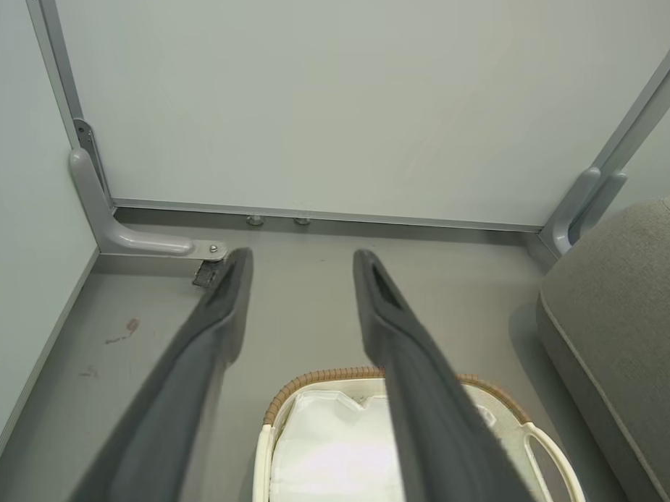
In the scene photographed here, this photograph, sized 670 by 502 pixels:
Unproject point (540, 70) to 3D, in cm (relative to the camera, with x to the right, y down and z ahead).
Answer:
(33.0, -29.1, 58.5)

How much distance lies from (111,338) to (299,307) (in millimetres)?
310

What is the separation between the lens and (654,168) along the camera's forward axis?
766 millimetres

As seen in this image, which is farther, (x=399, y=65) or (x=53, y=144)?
(x=399, y=65)

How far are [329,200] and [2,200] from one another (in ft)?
1.673

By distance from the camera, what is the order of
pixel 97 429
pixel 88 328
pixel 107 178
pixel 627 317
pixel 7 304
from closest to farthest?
pixel 7 304 < pixel 97 429 < pixel 627 317 < pixel 88 328 < pixel 107 178

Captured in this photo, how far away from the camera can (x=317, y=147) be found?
61.4 cm

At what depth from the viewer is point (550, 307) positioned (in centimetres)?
58.6

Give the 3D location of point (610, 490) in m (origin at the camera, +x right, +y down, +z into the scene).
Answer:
(0.383, 0.333, 0.517)

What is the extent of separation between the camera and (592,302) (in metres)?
0.516

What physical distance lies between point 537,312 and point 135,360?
0.647 metres

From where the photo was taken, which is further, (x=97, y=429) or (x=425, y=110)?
(x=425, y=110)

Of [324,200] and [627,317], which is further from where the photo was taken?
[324,200]

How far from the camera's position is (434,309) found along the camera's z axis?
2.276 ft

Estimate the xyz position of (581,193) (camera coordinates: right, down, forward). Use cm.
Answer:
(50.5, -11.9, 76.8)

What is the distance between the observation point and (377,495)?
40.5cm

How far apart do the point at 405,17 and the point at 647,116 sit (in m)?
0.519

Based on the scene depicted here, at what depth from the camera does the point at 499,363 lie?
63.6 cm

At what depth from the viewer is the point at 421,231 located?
2.830 feet

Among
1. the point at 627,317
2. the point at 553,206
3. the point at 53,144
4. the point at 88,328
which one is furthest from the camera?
the point at 553,206

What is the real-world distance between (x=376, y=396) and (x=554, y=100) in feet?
1.885

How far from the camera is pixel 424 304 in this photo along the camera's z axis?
69.7 cm

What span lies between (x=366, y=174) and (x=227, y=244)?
31.0 centimetres
